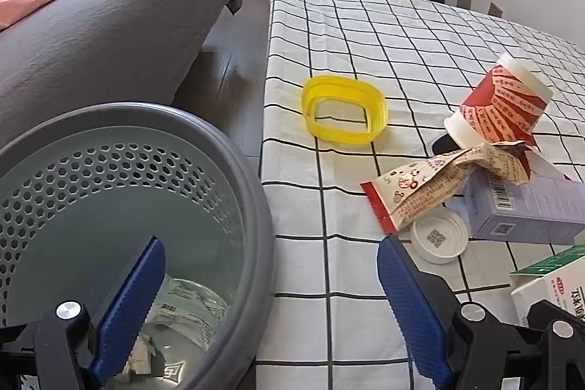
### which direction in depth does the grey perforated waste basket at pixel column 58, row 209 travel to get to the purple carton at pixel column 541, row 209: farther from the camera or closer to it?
closer

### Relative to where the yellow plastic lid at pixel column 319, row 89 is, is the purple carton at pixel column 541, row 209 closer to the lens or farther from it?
closer

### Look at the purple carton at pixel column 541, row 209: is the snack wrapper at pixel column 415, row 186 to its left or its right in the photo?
left

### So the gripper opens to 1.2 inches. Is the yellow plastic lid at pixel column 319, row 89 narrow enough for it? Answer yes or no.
no

